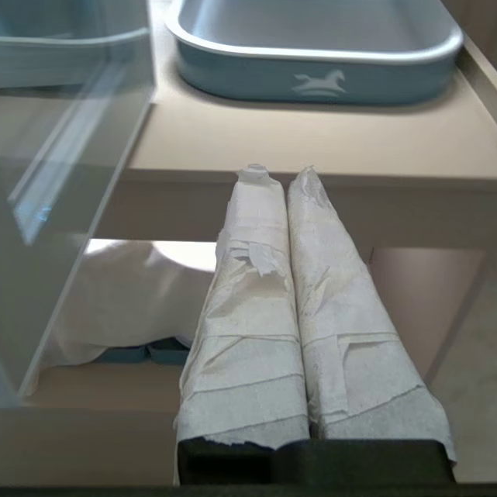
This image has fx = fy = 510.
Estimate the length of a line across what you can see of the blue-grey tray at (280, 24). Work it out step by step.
Actual span ≈ 33.4 cm
Opposite edges: (166, 20), (461, 32)
Apparent span = √((461 - 166)² + (32 - 20)²) = 295 px
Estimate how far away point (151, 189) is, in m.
0.48
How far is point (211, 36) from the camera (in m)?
0.68
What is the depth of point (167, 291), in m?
0.73
